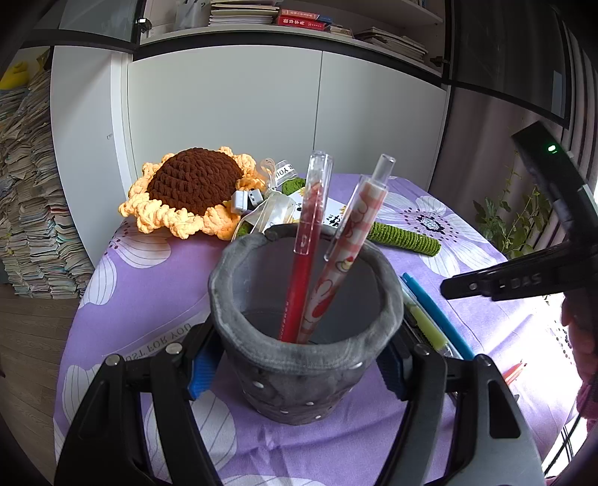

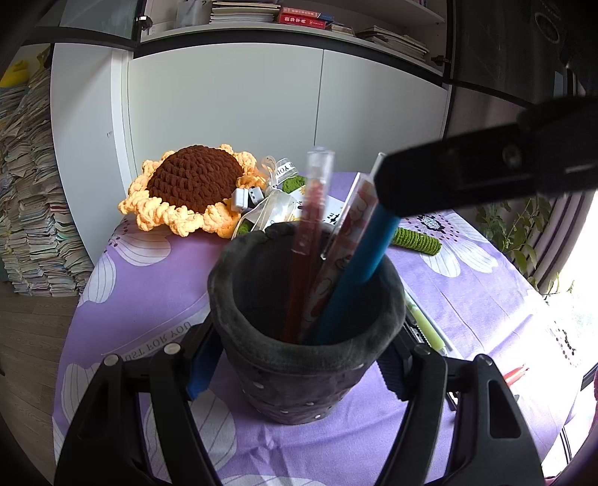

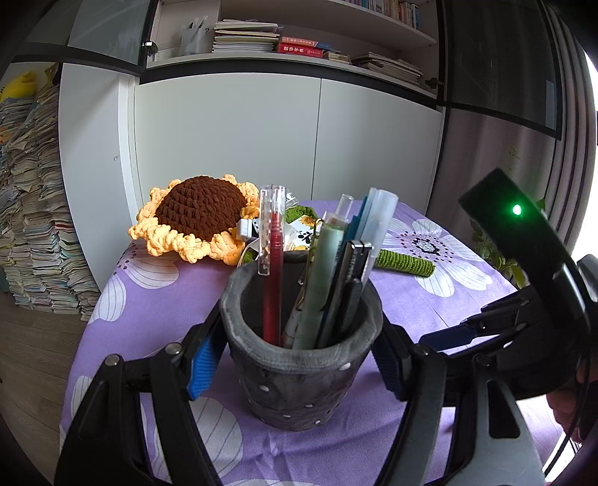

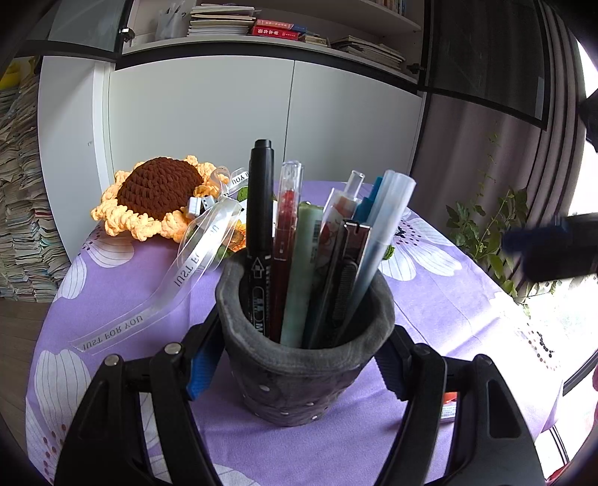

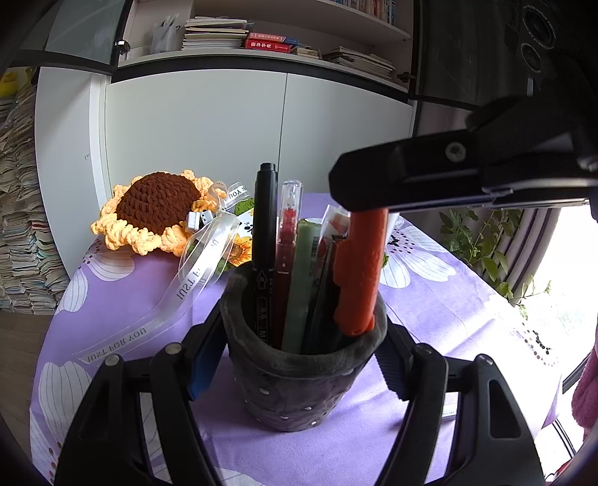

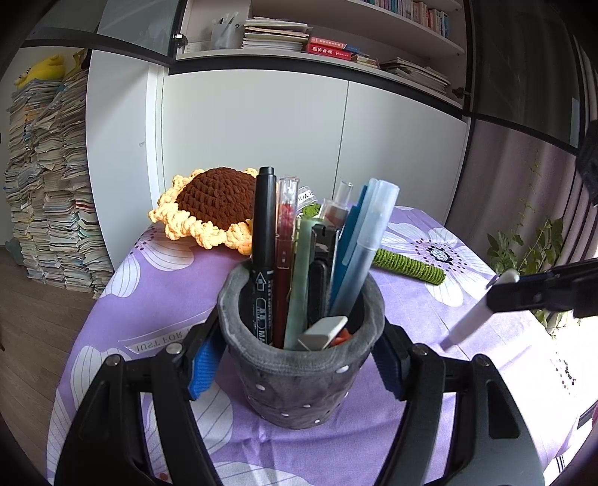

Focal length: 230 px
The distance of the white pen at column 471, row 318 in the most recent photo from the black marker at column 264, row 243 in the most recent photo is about 6 inches.
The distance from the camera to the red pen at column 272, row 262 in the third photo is 4 inches.
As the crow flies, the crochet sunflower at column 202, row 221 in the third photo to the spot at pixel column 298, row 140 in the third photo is 18 inches.
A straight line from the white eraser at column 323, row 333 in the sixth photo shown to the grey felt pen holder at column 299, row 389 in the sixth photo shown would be 1 inch long.
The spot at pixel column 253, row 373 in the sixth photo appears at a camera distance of 3 inches.
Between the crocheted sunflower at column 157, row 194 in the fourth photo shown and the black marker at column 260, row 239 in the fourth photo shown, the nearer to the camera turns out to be the black marker.
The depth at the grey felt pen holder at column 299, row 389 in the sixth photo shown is 3 inches.
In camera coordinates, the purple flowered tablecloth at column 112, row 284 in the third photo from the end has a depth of 7 inches.
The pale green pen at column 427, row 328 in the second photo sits 6 inches from the camera.
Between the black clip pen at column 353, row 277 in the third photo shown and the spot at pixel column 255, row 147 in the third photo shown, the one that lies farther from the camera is the spot at pixel column 255, row 147 in the third photo shown.
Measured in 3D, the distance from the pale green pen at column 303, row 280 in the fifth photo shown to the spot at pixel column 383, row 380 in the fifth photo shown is 5 inches.
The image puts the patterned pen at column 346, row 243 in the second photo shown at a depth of 3 inches.
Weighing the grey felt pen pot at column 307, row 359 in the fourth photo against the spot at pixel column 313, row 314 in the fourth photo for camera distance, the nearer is the grey felt pen pot at column 307, row 359 in the fourth photo.
